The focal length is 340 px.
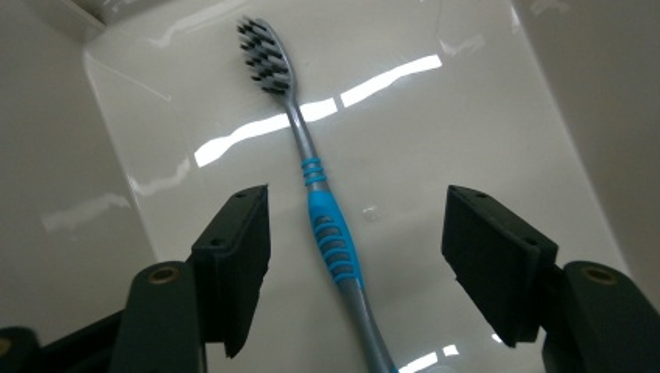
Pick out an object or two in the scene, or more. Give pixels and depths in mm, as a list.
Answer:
- toothbrush [330, 233]: 125 mm
- beige tub [481, 94]: 136 mm

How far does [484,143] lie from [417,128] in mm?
28

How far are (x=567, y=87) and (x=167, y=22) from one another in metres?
0.16

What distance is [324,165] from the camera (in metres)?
0.14

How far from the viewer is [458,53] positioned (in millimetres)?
136

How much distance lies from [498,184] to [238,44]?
119 millimetres

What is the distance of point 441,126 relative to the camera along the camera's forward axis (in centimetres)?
13.5

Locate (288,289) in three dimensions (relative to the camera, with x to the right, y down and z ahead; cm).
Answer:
(-1.6, 4.1, 13.3)

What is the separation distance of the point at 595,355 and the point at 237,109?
128 millimetres

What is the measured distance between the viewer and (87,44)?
13.2cm

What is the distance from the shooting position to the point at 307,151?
0.13 metres

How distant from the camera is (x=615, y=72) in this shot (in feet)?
0.35

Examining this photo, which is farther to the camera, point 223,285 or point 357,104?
point 357,104

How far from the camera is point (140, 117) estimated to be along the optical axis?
13.6cm

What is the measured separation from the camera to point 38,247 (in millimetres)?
92

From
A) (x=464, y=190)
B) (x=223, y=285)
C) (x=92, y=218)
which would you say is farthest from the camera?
(x=92, y=218)

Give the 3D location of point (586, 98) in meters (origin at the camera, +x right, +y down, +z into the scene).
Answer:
(0.094, -0.032, 0.121)

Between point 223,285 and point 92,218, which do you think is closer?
point 223,285
